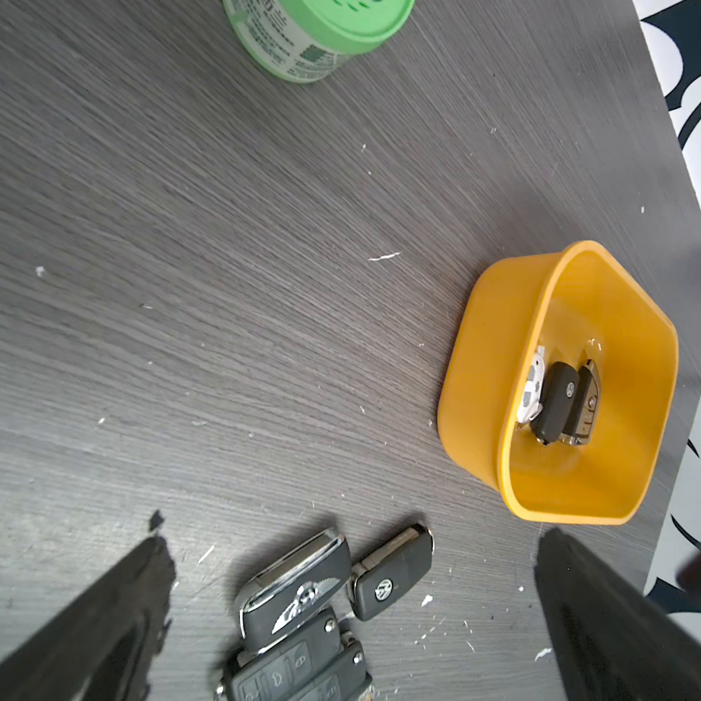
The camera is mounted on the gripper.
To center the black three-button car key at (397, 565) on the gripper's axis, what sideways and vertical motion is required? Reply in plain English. You'd go 3.0 cm right and 14.1 cm down.
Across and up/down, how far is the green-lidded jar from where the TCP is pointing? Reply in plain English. Move 1.9 cm left and 11.7 cm up to align with the green-lidded jar.
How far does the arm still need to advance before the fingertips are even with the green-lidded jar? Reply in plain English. 12.0 cm in the pointing direction.
